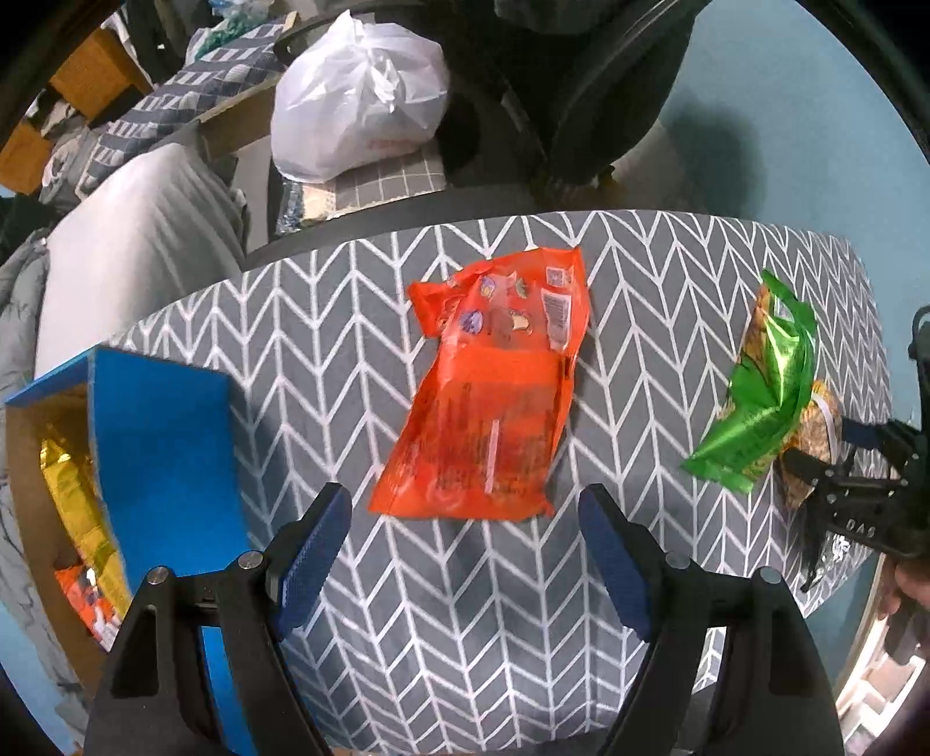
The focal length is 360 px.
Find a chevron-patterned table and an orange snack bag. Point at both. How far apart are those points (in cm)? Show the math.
Chevron-patterned table: at (326, 326), depth ≈ 19.7 cm
Orange snack bag: at (489, 402), depth ≈ 15.8 cm
Difference across the image ≈ 10.1 cm
Depth difference = 19.7 - 15.8 = 3.9 cm
Total distance = √(difference across the image² + depth difference²) = √(10.1² + 3.9²) = 10.8 cm
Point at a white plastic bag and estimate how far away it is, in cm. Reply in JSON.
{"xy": [355, 99], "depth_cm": 29.8}
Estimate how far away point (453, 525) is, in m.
0.187
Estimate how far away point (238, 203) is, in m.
0.886
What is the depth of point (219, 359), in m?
0.196
